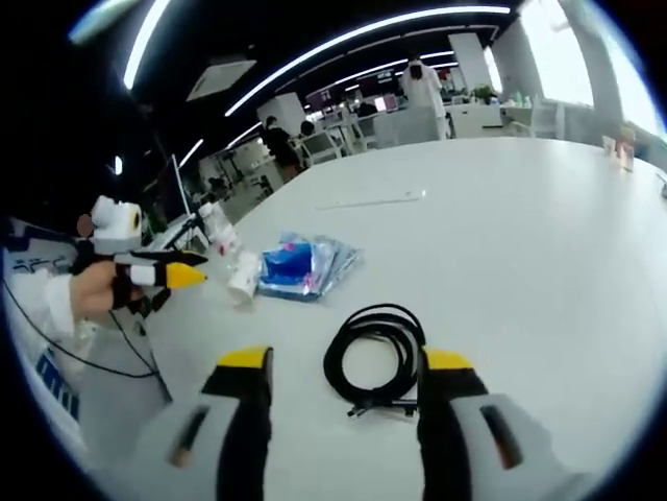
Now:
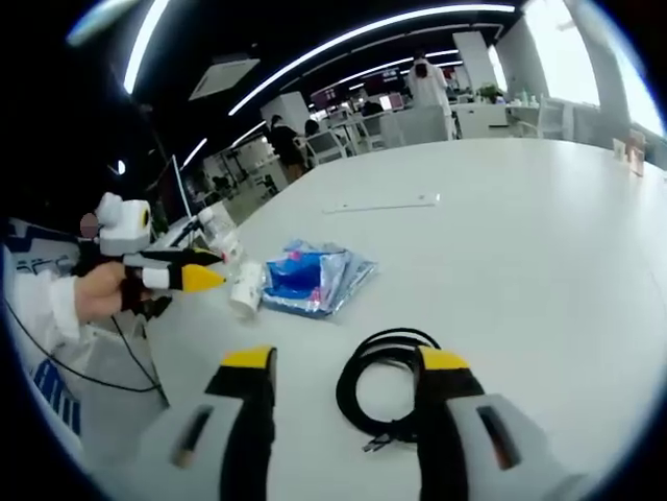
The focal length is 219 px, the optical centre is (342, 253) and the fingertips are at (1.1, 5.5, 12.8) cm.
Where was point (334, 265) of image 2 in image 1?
[324, 253]
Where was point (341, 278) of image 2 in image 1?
[331, 265]
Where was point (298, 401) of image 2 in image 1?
[289, 375]
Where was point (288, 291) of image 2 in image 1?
[281, 278]
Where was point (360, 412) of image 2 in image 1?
[345, 382]
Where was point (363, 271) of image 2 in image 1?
[350, 258]
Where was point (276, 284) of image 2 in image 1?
[271, 272]
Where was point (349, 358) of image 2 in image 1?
[335, 335]
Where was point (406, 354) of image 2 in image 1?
[390, 329]
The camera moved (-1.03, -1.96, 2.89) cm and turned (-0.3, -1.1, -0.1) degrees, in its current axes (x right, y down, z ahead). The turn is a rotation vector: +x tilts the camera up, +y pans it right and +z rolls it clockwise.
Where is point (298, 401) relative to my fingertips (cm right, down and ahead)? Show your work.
In image 1: (289, 375)
Lens distortion: too large to triangulate
Depth ~ 19.7 cm
Right of the camera ~ -4.8 cm
Down from the camera ~ 16.1 cm
Offset = (right, down, depth) - fingertips = (-4.8, 16.1, 19.7) - (1.1, 5.5, 12.8) = (-5.9, 10.6, 6.9) cm
Between the fingers? no
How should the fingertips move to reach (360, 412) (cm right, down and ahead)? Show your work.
In image 1: (345, 382)
Lens distortion: too large to triangulate
Depth ~ 16.0 cm
Right of the camera ~ 1.6 cm
Down from the camera ~ 14.4 cm
Offset = (right, down, depth) - fingertips = (1.6, 14.4, 16.0) - (1.1, 5.5, 12.8) = (0.5, 8.9, 3.2) cm
Between the fingers? no
